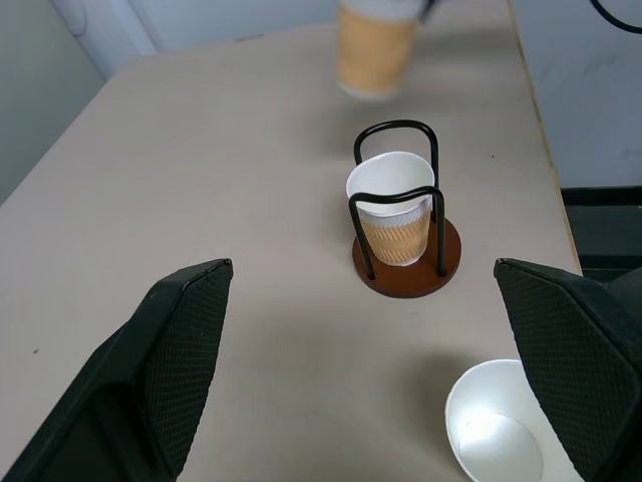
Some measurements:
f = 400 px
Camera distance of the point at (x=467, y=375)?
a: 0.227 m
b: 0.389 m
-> a
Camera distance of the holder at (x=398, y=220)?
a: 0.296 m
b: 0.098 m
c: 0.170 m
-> a
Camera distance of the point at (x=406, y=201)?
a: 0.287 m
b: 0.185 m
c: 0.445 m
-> a
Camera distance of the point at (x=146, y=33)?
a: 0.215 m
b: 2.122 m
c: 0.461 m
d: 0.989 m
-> d
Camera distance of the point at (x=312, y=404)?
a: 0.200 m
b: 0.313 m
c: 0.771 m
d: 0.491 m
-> b
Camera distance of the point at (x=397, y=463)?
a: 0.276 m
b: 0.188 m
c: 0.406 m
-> a
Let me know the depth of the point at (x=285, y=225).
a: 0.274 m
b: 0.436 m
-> b
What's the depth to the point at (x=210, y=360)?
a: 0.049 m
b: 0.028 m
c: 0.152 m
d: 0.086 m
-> d
